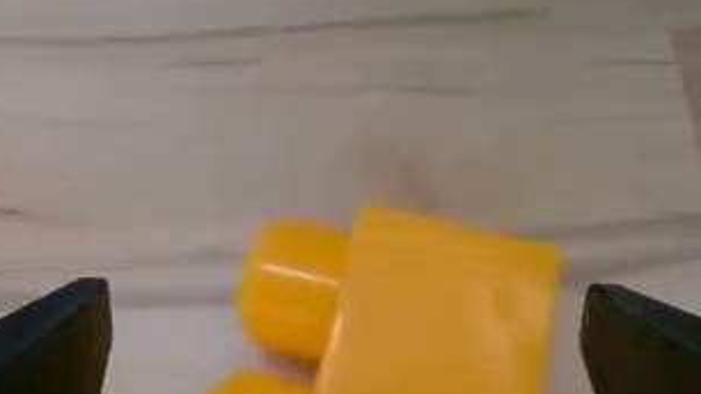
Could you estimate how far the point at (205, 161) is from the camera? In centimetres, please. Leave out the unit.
18.1
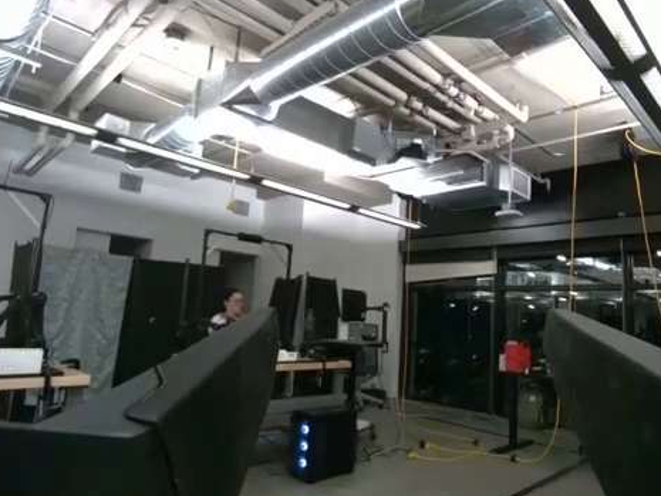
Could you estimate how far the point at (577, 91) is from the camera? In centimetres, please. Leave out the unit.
340.8
